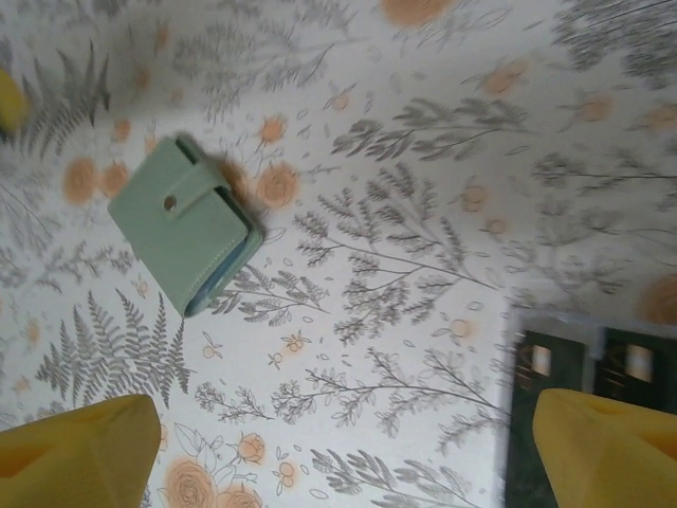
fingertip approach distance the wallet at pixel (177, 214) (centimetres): 17.7
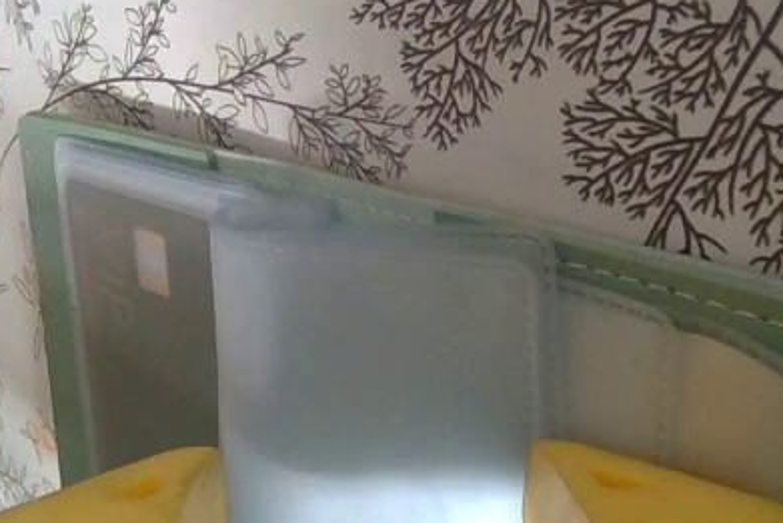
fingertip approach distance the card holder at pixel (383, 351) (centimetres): 0.8
